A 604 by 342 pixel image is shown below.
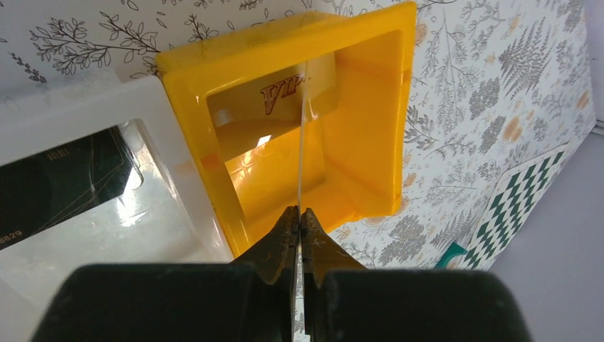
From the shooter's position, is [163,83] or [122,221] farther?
[122,221]

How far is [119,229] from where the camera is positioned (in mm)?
191

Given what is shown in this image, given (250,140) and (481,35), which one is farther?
(481,35)

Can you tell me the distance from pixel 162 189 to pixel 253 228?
79 millimetres

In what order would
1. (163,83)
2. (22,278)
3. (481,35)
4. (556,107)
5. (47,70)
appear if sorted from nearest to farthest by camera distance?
1. (163,83)
2. (47,70)
3. (22,278)
4. (481,35)
5. (556,107)

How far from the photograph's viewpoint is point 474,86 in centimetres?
35.9

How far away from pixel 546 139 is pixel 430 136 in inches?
16.99

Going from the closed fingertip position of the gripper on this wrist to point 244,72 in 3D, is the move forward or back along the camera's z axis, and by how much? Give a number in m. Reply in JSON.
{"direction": "back", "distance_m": 0.039}

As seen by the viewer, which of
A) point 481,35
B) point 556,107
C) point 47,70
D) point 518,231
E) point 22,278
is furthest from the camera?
point 518,231

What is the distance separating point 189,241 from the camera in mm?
225

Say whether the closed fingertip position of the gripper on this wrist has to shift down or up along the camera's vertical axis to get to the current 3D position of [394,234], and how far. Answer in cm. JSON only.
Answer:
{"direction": "down", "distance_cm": 6.5}

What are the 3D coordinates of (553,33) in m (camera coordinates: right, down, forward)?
(0.337, -0.190, 0.409)

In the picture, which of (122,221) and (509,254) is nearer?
(122,221)

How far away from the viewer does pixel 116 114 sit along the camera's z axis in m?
0.09

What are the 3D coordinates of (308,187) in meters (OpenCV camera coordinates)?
(0.005, 0.012, 0.267)

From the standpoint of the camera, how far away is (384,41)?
6.04 inches

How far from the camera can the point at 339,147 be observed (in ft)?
0.77

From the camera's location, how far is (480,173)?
0.50 metres

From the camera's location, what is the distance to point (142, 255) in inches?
8.18

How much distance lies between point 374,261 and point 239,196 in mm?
268

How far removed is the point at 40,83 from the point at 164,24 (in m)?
0.06

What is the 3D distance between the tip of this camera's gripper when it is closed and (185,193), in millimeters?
54

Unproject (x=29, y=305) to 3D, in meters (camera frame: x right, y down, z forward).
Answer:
(-0.164, 0.079, 0.182)

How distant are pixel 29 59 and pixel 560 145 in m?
0.91

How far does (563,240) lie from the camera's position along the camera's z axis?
0.81 meters

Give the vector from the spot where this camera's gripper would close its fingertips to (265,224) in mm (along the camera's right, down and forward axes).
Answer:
(-29, 22, 99)

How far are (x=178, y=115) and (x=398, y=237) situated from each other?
0.39 metres
